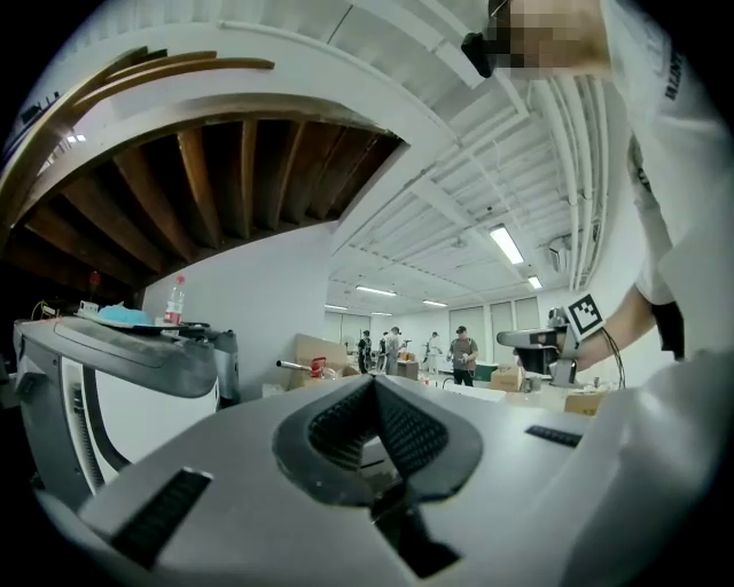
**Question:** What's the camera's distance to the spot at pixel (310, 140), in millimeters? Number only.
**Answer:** 808

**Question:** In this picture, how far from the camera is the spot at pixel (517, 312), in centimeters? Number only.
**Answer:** 402.7

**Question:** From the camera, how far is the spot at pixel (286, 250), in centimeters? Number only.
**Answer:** 162.4

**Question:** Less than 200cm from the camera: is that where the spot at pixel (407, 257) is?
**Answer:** no

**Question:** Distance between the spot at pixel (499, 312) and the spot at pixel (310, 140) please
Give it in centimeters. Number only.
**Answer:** 567.0

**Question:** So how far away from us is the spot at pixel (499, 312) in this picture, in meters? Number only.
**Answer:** 4.353

